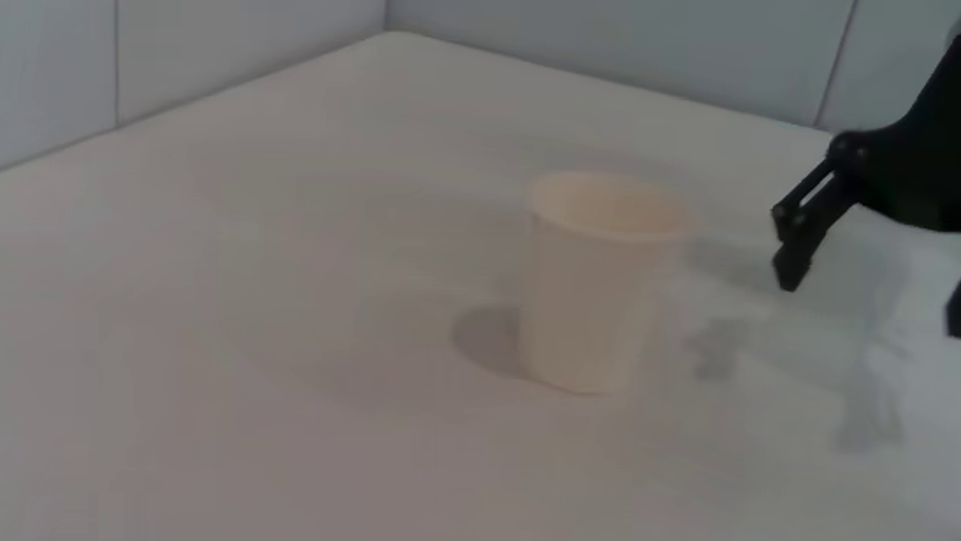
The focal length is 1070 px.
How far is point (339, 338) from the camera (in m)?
0.48
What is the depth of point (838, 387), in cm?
50.2
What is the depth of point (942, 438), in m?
0.47
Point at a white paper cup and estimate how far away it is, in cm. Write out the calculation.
Position in the image: (589, 343)
Edges: (596, 392), (612, 176)
Size in the image = sqrt((612 - 596)**2 + (392 - 176)**2) = 217 px
Actual size ~ 9.4 cm
Distance = focal length * actual size / size in the image = 1070 * 9.4 / 217 = 46.4 cm
